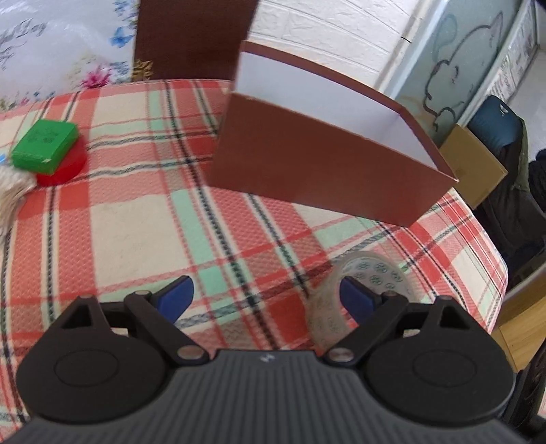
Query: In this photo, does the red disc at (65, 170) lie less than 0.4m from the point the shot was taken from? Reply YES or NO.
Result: YES
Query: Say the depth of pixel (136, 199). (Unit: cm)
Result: 21.1cm
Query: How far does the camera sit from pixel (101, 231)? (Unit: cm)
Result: 18.0cm
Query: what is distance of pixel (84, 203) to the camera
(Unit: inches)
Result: 7.4in
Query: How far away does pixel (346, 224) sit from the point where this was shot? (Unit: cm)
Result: 27.7cm
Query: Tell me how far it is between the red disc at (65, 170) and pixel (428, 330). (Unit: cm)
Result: 28.7cm
